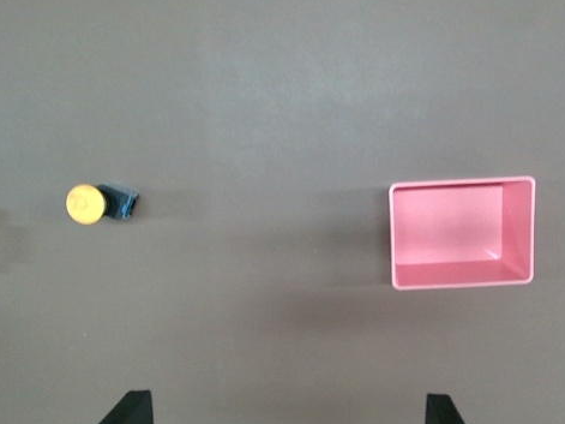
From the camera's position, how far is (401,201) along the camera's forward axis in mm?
521

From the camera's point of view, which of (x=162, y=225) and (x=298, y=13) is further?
(x=162, y=225)

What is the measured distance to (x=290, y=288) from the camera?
1.803ft

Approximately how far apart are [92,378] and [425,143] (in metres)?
0.50

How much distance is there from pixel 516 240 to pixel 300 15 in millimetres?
336

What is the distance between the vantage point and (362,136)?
519mm

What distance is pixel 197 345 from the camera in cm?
57.1

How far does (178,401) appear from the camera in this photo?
0.58 meters

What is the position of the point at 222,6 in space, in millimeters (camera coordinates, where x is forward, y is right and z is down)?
(519, -64, -221)

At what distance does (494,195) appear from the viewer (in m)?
0.51

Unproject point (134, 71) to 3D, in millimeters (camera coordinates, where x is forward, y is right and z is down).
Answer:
(539, -163, -155)

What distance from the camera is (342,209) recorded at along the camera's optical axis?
53.1 centimetres

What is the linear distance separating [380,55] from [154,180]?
29.1cm

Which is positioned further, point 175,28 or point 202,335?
point 202,335

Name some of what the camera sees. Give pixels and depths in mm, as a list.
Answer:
- yellow button (88,202): 482 mm
- pink bin (461,234): 518 mm

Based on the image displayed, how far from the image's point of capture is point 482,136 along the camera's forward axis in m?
0.50

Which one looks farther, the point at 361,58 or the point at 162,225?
the point at 162,225

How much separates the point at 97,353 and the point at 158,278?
129 millimetres
